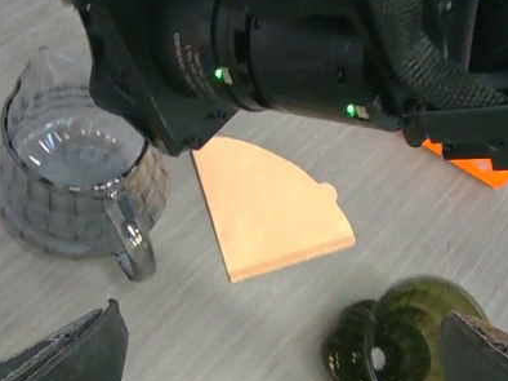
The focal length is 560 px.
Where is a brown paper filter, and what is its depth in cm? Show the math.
Position in the image: (279, 218)
Edges: (257, 146), (293, 263)
Size in the image = sqrt((293 - 257)**2 + (263 - 146)**2) = 122 px
Real size ~ 10.1 cm
Distance from the camera = focal length * real size / size in the image = 560 * 10.1 / 122 = 46.4 cm
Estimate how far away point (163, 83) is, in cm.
23.9
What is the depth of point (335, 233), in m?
0.468
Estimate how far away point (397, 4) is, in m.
0.148
